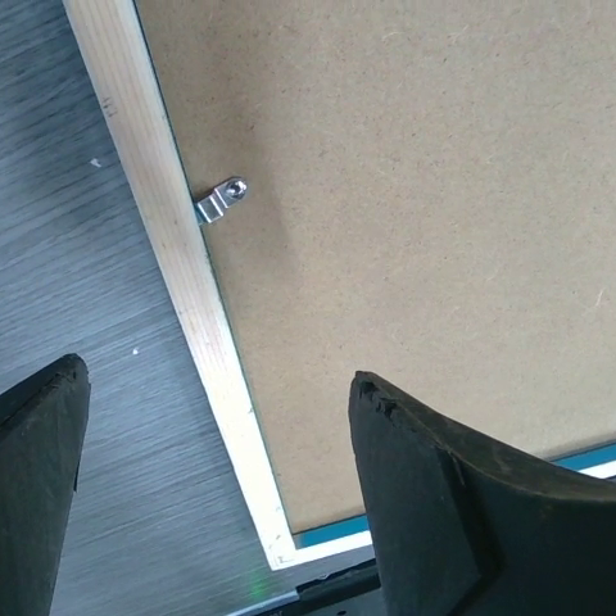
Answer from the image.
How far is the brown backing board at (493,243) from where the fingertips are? About 0.119 metres.
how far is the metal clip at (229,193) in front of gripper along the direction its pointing About 0.055 metres.
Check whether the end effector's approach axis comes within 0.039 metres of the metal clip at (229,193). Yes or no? Yes.
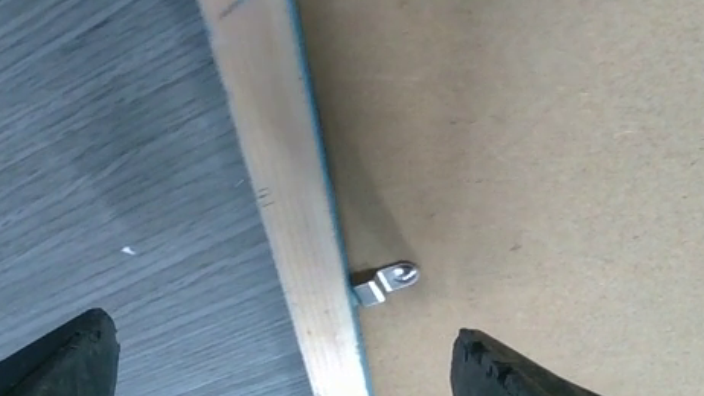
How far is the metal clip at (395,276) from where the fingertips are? About 0.037 metres.
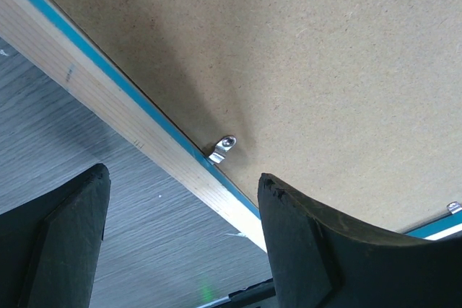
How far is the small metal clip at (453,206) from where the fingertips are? About 0.221 metres.
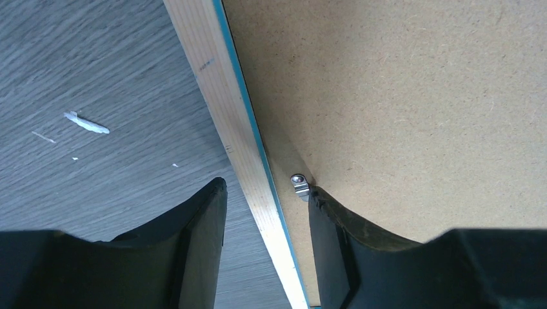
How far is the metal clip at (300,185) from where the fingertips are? About 0.022 metres.
